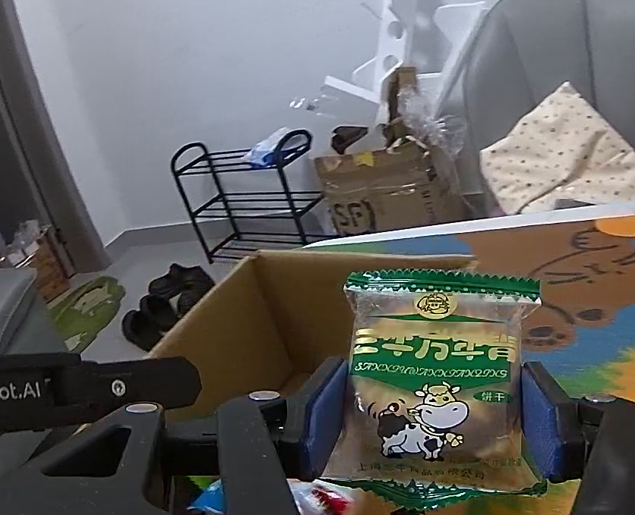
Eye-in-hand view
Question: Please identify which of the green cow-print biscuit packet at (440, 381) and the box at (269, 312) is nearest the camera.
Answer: the green cow-print biscuit packet

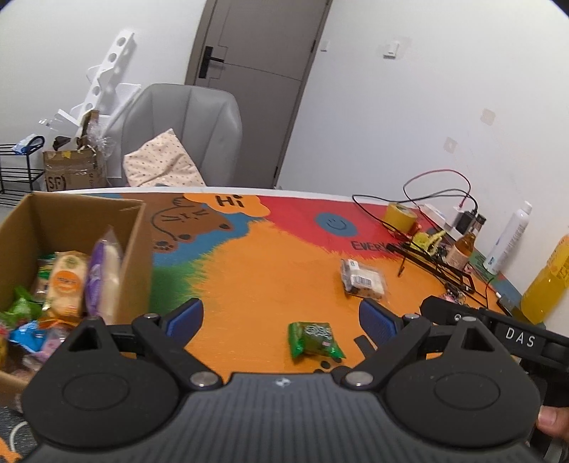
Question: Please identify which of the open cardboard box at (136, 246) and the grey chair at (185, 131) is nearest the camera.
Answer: the open cardboard box

